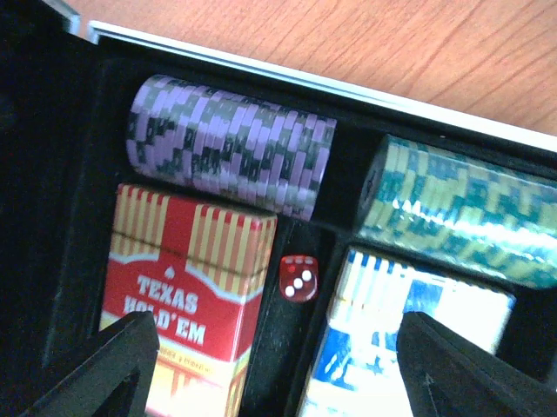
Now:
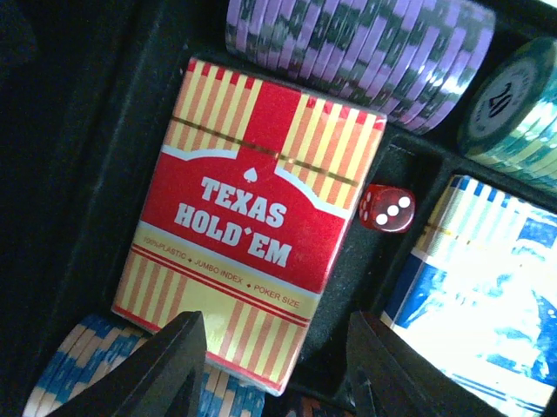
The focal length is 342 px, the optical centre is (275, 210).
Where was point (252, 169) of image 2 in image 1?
[170, 268]
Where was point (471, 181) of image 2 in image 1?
[356, 254]
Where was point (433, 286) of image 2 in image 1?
[339, 346]
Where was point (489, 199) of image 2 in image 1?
[375, 268]
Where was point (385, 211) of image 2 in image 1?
[292, 284]
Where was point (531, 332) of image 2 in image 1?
hidden
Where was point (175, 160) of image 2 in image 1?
[118, 263]
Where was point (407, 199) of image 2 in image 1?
[309, 272]
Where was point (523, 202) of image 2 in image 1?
[406, 268]
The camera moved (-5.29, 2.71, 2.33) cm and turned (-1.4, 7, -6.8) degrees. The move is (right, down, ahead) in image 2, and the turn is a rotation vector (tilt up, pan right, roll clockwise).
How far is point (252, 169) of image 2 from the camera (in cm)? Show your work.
Same point in image 1: (170, 268)
Lens distortion: small
With the camera's turn undone = (170, 268) rotated by (1.4, -7, 6.8) degrees = (117, 246)
Disparity in x = 117 − 252 = -135 px
Pixels from centre = 117 − 275 = -158 px
Depth = (focal length × move right − pixels from centre × move ahead) ÷ disparity = (342 × (-5.29) − (-158) × 2.33) ÷ (-135) = (-1809.18 − (-368.14)) ÷ (-135) = -1441.04 ÷ (-135) = 10.7 cm
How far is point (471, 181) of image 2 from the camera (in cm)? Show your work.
Same point in image 1: (356, 254)
Lens distortion: small
With the camera's turn undone = (356, 254) rotated by (1.4, -7, 6.8) degrees = (308, 251)
Disparity in x = 308 − 471 = -163 px
Pixels from centre = 308 − 275 = 33 px
Depth = (focal length × move right − pixels from centre × move ahead) ÷ disparity = (342 × (-5.29) − 33 × 2.33) ÷ (-163) = (-1809.18 − 76.89) ÷ (-163) = -1886.07 ÷ (-163) = 11.6 cm
